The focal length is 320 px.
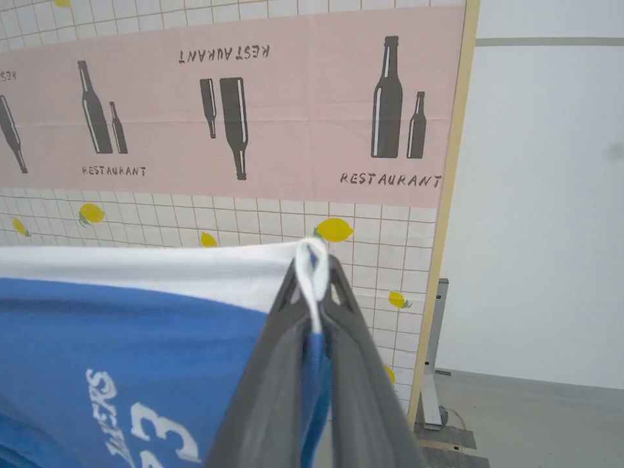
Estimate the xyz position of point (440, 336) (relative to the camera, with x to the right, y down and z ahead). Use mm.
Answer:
(347, 276, 873)

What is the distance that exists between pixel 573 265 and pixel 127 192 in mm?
1004

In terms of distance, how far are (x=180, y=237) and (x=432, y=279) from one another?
21.17 inches

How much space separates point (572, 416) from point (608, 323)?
0.903 ft

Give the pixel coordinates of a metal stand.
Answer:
(431, 364)

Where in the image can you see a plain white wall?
(571,195)

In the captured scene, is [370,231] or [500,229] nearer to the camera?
[370,231]

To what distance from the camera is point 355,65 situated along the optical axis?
1.656 feet

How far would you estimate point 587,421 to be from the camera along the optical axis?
0.808 meters

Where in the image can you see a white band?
(116, 273)

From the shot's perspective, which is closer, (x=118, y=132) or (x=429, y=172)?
(x=429, y=172)

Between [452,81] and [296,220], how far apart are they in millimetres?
349

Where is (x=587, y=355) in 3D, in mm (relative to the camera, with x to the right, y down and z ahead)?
(688, 302, 791)

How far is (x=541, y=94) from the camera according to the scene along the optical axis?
600 mm

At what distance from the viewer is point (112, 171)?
68.0 cm

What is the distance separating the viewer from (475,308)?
2.663ft

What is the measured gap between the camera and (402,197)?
567mm

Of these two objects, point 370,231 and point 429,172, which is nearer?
point 429,172

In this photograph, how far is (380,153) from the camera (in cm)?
54.8

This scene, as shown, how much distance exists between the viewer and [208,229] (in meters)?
0.687
